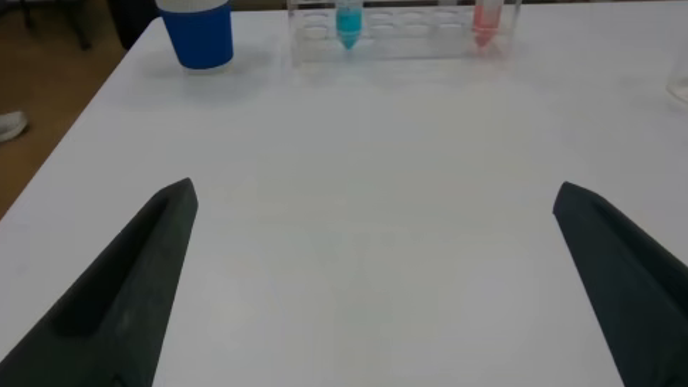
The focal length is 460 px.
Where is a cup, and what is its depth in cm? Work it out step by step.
Location: (200, 38)
Edge pixels: (164, 20), (230, 17)
Size in pixels = √((230 - 164)² + (20 - 17)²) = 66 px
Actual size ≈ 6.4 cm
Distance from the camera = focal length × actual size / size in pixels = 460 × 6.4 / 66 = 44.6 cm
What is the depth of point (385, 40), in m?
0.513
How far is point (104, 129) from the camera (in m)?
0.415
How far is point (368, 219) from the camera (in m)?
0.323
